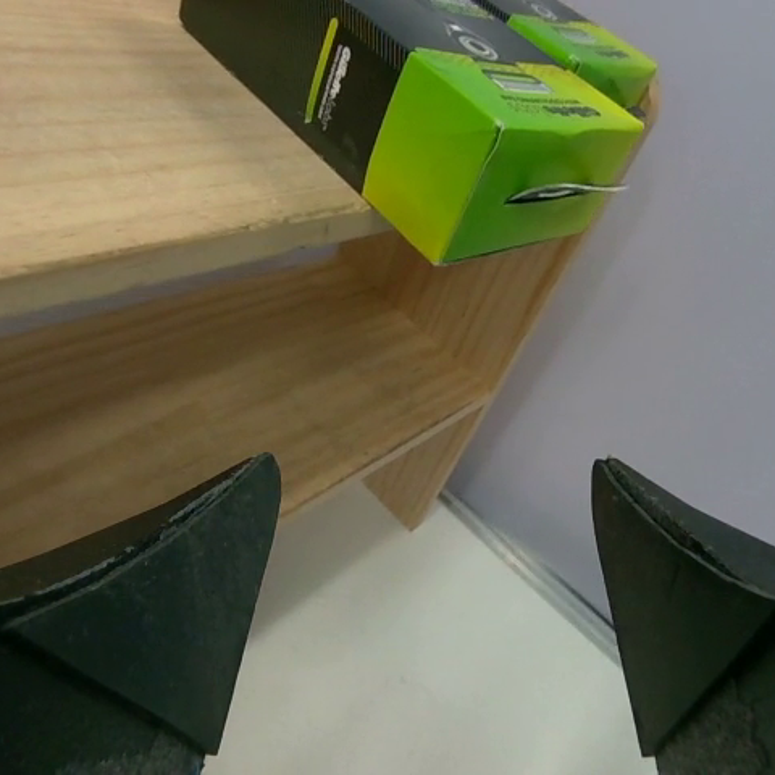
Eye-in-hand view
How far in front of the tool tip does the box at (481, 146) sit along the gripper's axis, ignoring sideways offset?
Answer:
10.4 cm
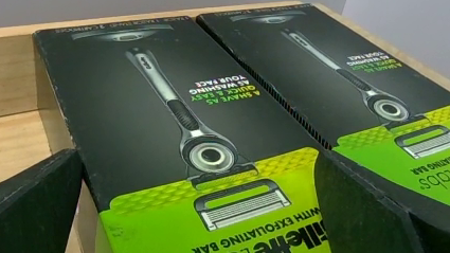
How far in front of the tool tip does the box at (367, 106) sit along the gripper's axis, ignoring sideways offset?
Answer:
4.8 cm
